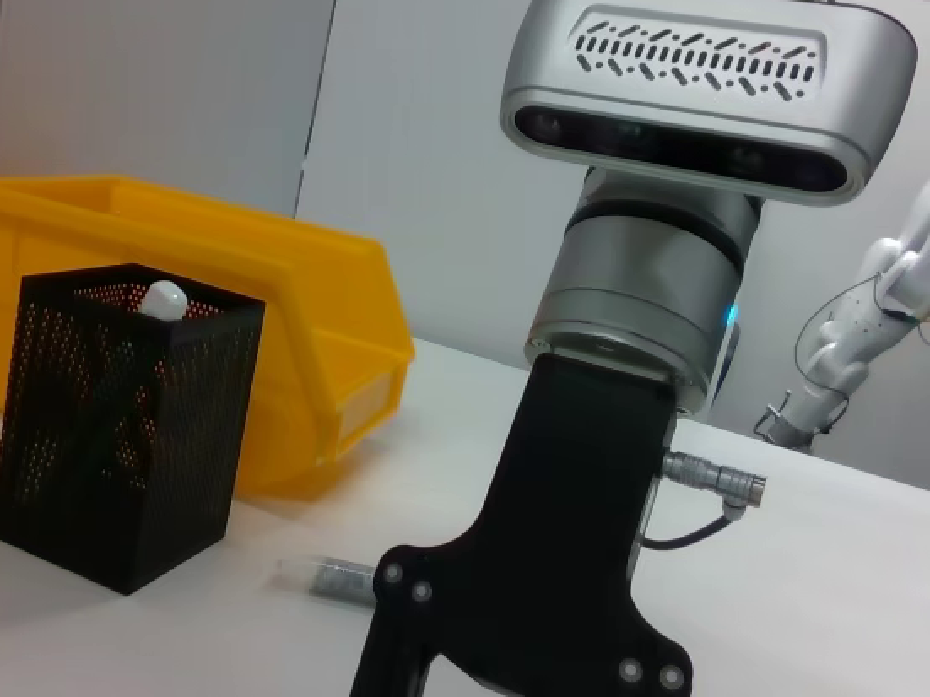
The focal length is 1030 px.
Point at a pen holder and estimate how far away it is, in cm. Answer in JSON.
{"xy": [120, 419], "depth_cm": 38.8}
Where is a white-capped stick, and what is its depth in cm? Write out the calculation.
Position in the image: (162, 299)
Opposite edges: (145, 293), (185, 309)
Apparent size = sqrt((185 - 145)^2 + (309 - 293)^2) = 43 px
Actual size: about 1.6 cm
Distance from the camera = focal length * actual size / apparent size = 1030 * 1.6 / 43 = 38.3 cm
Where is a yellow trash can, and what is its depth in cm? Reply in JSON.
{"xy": [272, 292], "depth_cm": 47.7}
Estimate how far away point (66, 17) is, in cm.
61.7
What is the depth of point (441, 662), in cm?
39.7
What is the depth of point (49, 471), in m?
0.404
